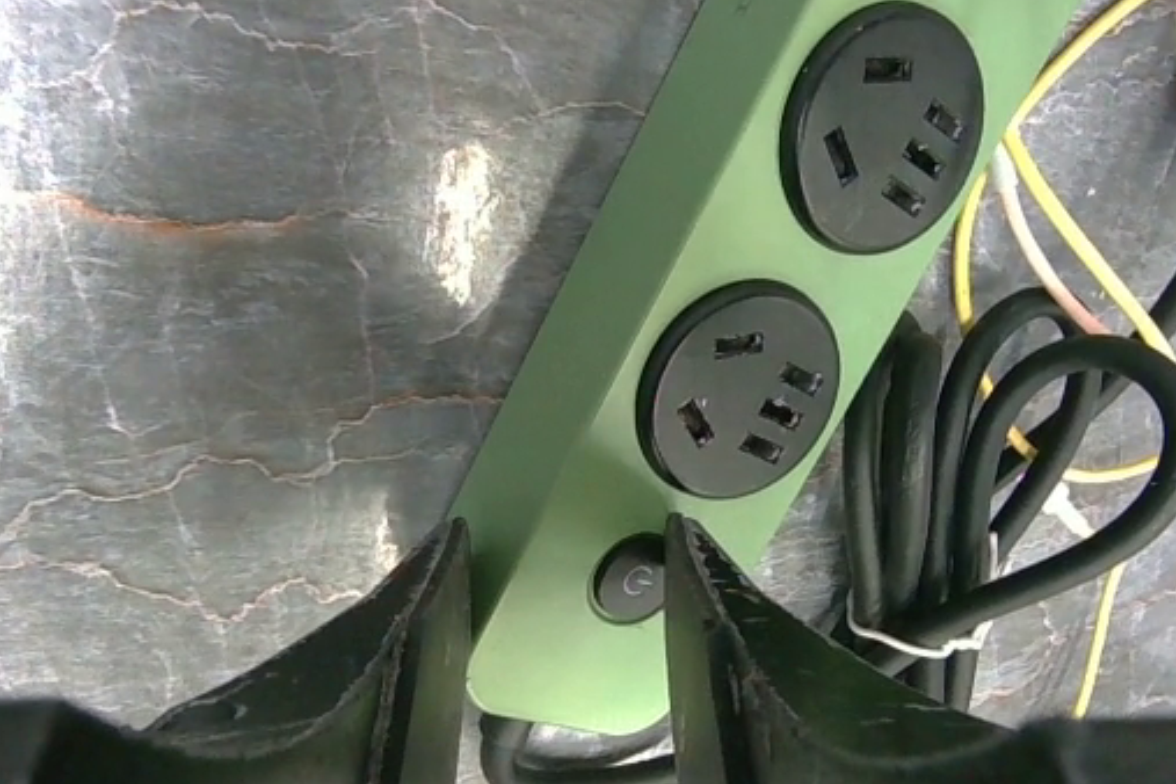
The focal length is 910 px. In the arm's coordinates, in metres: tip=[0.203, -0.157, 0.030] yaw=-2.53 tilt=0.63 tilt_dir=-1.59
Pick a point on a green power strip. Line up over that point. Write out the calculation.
Green power strip: pixel (697, 219)
Spot straight below the gripper: (569, 543)
Gap right in the image ~ 0.018 m
Gap up in the image ~ 0.052 m
Image right, in the arm's axes = (cos(yaw), sin(yaw)) = (cos(-2.53), sin(-2.53)) = (-0.819, -0.574)
Image up, in the arm's axes = (-sin(yaw), cos(yaw)) = (0.574, -0.819)
Move = gap right * image right + gap up * image up = 0.018 * (-0.819, -0.574) + 0.052 * (0.574, -0.819) = (0.015, -0.053) m
New position = tip + move = (0.203, -0.157) + (0.015, -0.053) = (0.218, -0.210) m
Length of the move = sqrt(0.015**2 + (-0.053)**2) = 0.055 m
Lined up before the move (within 0.02 m)? 0.055 >= 0.02, so no
